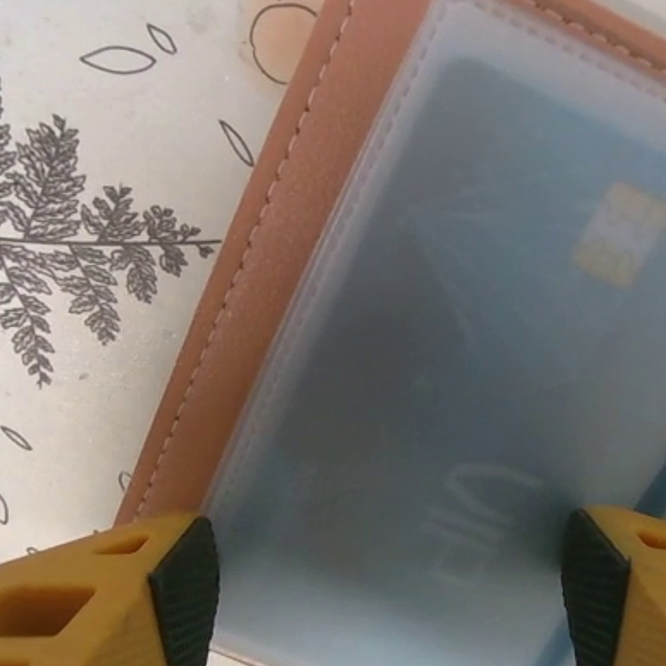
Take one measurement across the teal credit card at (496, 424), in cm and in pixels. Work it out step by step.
Physical size ≈ 5.0 cm
Endpoints: (310, 321), (646, 508)
Apparent size = sqrt((646 - 310)^2 + (508 - 321)^2) = 385 px
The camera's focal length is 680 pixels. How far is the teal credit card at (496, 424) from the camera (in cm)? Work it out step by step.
Distance = focal length * physical size / apparent size = 680 * 5.0 / 385 = 8.8 cm
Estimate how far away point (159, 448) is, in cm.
9.7
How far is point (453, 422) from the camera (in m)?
0.087
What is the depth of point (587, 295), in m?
0.082
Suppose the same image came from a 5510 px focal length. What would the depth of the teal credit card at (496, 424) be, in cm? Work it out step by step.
Distance = focal length * physical size / apparent size = 5510 * 5.0 / 385 = 71.6 cm
